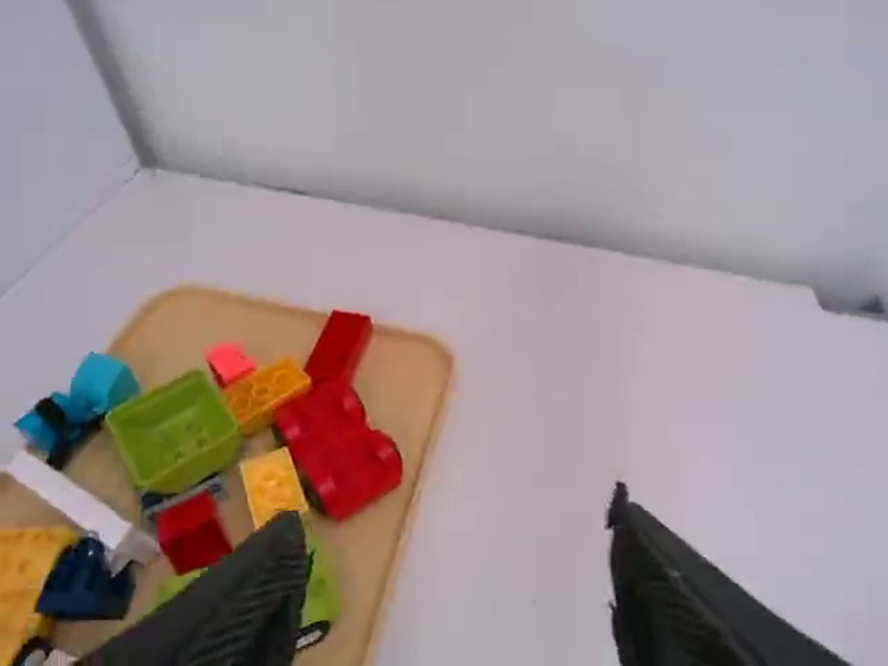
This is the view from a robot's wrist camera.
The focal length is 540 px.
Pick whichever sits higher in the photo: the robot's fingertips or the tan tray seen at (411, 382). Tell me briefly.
The tan tray seen at (411, 382) is higher in the photo.
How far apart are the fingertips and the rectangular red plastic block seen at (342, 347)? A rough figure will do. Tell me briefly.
Distance is 33 cm.
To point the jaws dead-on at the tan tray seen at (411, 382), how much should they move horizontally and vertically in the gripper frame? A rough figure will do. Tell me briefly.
The gripper should go 4 cm left and 14 cm down.
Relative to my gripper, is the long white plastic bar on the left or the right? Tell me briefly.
My answer: left.
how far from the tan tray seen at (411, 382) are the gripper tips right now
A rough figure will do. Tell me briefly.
approx 33 cm
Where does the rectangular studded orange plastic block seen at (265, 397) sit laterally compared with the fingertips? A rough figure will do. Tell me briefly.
Looks like 14 cm left.
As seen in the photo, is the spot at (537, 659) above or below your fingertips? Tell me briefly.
The spot at (537, 659) appears below the fingertips in the photo.
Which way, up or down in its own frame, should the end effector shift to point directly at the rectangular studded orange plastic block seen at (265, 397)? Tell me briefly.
Move the gripper down.
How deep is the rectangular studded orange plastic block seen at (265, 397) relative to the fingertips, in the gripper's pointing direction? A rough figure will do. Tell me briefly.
About 26 cm along the axis.
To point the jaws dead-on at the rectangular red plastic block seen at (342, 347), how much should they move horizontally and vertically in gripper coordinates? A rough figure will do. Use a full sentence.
It's 9 cm left and 12 cm down in the gripper's frame.
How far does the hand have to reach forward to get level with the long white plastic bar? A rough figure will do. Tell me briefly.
The long white plastic bar is 17 cm ahead.
